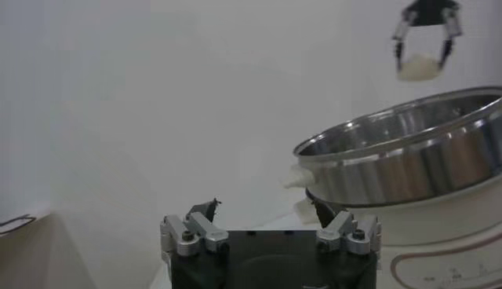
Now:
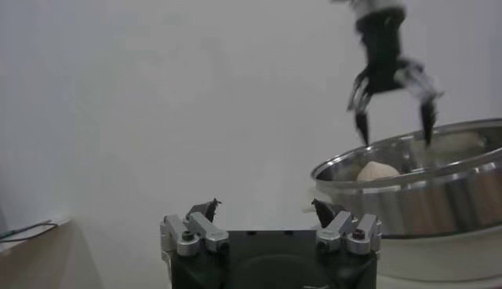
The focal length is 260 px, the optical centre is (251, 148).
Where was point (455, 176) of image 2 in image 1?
[429, 142]
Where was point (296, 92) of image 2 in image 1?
[277, 72]
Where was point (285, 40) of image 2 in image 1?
[263, 19]
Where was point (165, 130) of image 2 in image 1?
[145, 116]
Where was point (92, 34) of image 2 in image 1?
[57, 16]
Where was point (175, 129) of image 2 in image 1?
[155, 115]
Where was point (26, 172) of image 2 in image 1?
out of view
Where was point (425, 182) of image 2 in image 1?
[402, 150]
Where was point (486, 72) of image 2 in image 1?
[460, 47]
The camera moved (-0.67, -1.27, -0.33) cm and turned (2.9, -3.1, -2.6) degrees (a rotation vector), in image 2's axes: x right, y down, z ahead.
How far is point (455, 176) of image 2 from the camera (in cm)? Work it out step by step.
Match in image 1: (429, 142)
Lens distortion: small
Without the rotation = (429, 142) rotated by (-2.9, 3.1, 2.6) degrees = (450, 164)
Disparity in y = 164 - 176 = -12 px
Pixels from centre = 164 - 148 = 16 px
Depth = (focal length · move down - pixels from centre · move ahead) / disparity = (260 · (-1.27) - 16 · (-0.33)) / (-12) = (-330.2 - (-5.28)) / (-12) = -324.92 / (-12) = 27.1 cm
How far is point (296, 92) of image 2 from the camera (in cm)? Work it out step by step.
Match in image 1: (277, 72)
Lens distortion: small
Without the rotation = (277, 72) rotated by (-2.9, 3.1, 2.6) degrees = (294, 87)
Disparity in y = 87 - 92 = -5 px, too small to triangulate
Depth ≈ 71.5 cm
